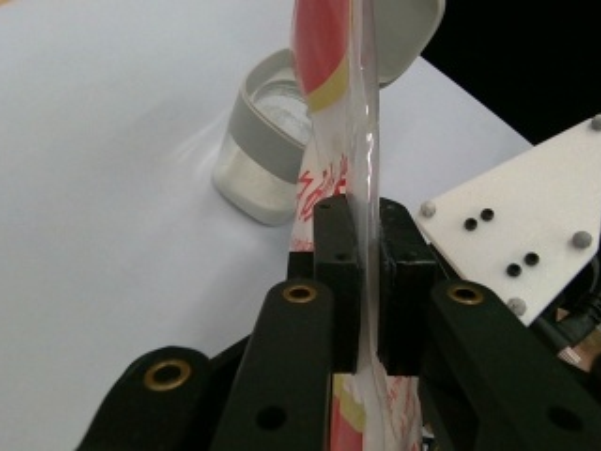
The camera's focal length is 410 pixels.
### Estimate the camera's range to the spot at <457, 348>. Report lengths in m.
0.063 m.

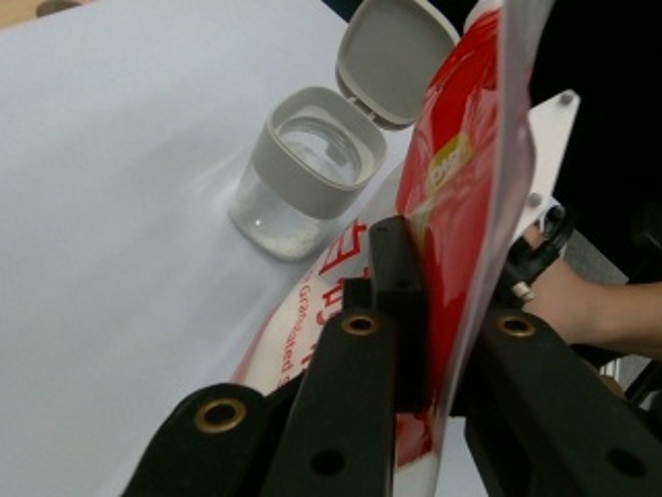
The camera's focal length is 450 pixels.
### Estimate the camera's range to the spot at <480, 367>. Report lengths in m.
0.072 m.

